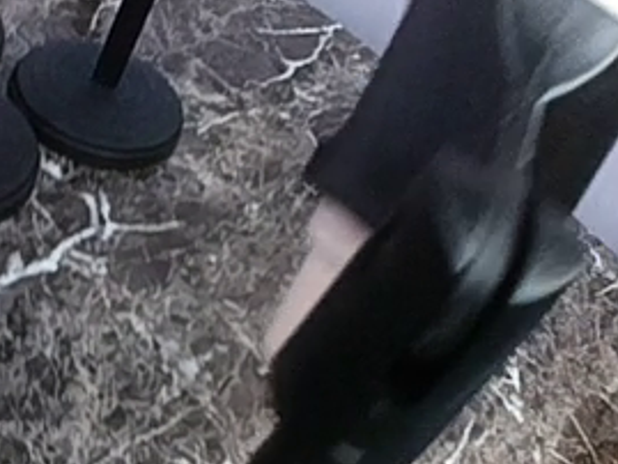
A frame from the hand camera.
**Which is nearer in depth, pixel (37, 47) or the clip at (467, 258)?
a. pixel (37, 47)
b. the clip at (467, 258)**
b. the clip at (467, 258)

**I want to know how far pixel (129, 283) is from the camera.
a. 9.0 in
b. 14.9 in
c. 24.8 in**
b. 14.9 in

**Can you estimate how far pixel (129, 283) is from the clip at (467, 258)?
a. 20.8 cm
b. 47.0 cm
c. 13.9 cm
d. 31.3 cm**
d. 31.3 cm

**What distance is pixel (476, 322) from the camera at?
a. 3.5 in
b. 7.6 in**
a. 3.5 in

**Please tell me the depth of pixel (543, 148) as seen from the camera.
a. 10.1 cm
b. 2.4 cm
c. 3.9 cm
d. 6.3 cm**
a. 10.1 cm

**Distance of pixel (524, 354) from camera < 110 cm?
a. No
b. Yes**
b. Yes

